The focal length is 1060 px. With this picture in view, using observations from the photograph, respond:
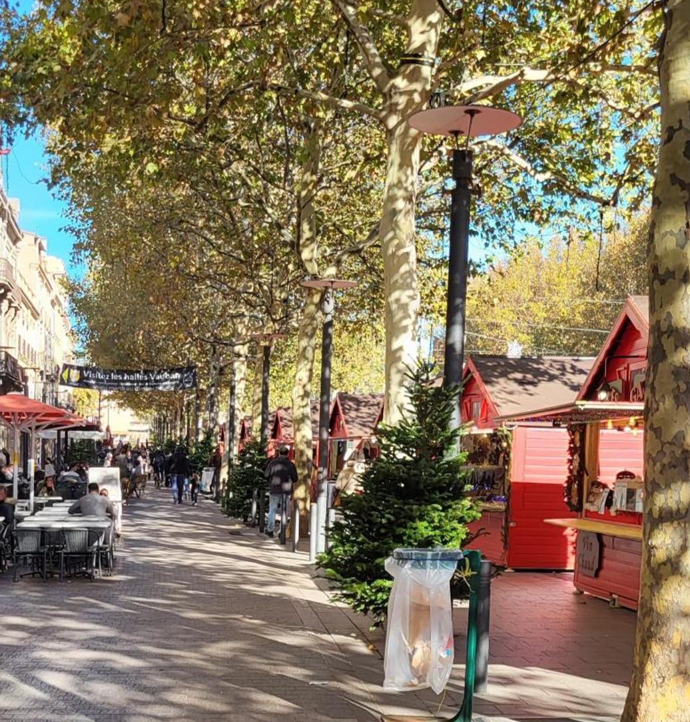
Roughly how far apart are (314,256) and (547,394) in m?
6.35

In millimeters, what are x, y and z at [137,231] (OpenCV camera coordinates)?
(-5552, -3463, 27931)

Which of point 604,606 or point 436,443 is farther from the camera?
point 604,606

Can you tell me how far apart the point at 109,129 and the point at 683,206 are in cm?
949

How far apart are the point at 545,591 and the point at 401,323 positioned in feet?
17.2

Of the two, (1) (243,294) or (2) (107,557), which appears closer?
(2) (107,557)

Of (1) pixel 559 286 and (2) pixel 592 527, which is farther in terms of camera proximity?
(1) pixel 559 286

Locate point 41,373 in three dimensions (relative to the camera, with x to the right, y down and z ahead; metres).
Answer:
(-20.48, 0.87, 69.76)

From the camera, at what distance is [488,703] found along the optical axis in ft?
26.9

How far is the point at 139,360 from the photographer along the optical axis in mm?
43844

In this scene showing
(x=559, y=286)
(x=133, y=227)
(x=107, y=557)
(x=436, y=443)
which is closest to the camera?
(x=436, y=443)

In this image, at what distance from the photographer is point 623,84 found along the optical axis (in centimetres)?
1720

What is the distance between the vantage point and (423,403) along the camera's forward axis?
10715 millimetres

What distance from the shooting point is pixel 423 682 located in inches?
325

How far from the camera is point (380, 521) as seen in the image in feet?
33.6

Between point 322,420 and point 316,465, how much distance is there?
268 cm

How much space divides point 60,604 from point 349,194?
16264 millimetres

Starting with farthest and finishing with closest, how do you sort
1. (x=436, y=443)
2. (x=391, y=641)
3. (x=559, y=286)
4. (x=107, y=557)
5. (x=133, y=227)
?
(x=559, y=286)
(x=133, y=227)
(x=107, y=557)
(x=436, y=443)
(x=391, y=641)

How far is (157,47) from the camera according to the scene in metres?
12.5

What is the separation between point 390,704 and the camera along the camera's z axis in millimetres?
8036

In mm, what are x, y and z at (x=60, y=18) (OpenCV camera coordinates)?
(-3080, -3715, 11297)

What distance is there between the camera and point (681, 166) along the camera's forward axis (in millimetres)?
6851

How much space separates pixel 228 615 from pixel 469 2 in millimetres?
8079
